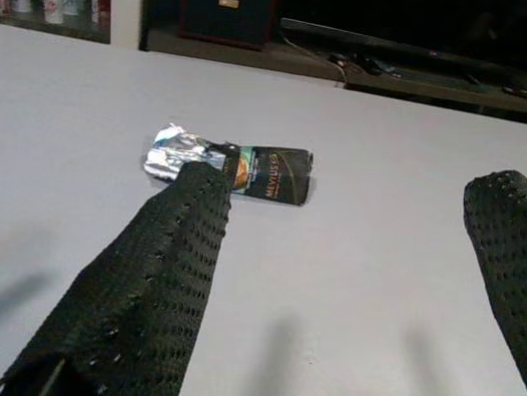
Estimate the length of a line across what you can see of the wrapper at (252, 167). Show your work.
Physical size: about 12.7 cm
Endpoints: (151, 148), (309, 179)
Apparent size = sqrt((309 - 151)^2 + (179 - 148)^2) = 161 px
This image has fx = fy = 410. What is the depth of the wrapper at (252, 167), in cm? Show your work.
Depth = focal length * physical size / apparent size = 410 * 12.7 / 161 = 32.3 cm
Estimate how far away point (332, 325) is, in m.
0.23
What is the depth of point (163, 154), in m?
0.32
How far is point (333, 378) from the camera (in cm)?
19.9
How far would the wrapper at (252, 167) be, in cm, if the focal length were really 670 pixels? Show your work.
Depth = focal length * physical size / apparent size = 670 * 12.7 / 161 = 52.9 cm
